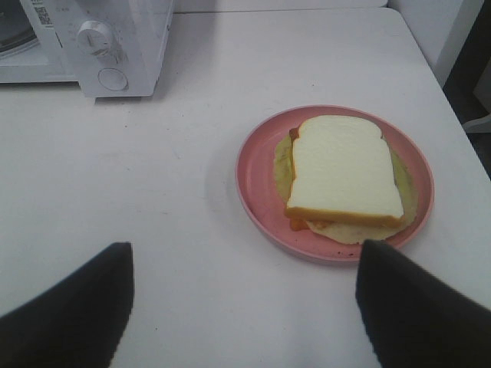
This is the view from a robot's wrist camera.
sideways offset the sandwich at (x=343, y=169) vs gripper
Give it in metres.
right 0.10
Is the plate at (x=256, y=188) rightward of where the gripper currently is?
Yep.
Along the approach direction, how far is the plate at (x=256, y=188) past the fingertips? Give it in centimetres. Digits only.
29
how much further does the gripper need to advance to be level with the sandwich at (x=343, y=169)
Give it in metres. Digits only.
0.26
